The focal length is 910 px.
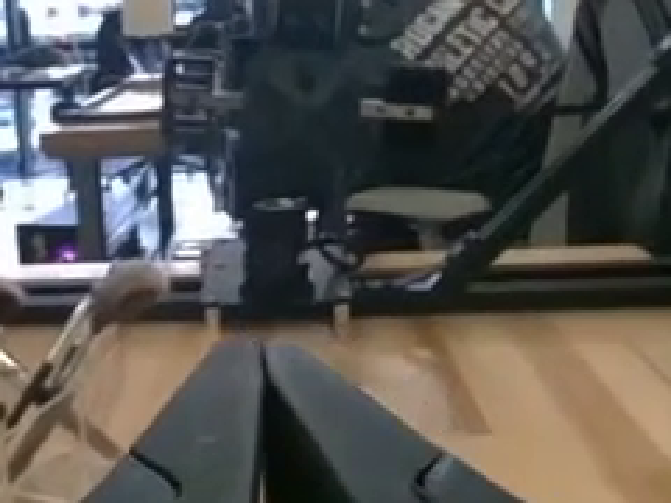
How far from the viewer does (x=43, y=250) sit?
99.51 inches

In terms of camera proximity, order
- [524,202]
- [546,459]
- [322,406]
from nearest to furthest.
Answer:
[322,406]
[546,459]
[524,202]

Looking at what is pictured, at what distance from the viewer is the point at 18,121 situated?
4.448m

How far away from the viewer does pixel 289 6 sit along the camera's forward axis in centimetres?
61.0

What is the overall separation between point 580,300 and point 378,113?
11.19 inches

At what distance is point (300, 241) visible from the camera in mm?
767

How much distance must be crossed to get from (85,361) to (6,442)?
5.9cm

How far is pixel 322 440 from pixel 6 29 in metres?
4.769

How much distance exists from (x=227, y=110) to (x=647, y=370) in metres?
0.342

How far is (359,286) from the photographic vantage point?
30.88 inches

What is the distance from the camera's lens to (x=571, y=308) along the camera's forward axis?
0.795 meters

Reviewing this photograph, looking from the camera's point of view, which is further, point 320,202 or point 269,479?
point 320,202

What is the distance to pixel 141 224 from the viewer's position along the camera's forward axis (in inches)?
109.11

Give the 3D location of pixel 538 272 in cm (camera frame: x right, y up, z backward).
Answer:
(17.1, -1.7, -82.9)

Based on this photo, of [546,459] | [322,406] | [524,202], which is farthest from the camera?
[524,202]

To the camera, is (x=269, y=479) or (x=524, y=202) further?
(x=524, y=202)

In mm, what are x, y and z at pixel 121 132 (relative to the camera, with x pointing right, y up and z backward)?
(-476, 264, -1955)

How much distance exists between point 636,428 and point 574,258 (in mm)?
329

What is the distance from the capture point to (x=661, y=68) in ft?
2.449

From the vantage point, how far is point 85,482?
1.652ft

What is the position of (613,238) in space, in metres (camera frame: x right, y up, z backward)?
(0.287, 0.015, -1.020)

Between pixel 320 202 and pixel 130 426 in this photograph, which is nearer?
pixel 130 426

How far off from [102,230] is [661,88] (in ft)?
4.959
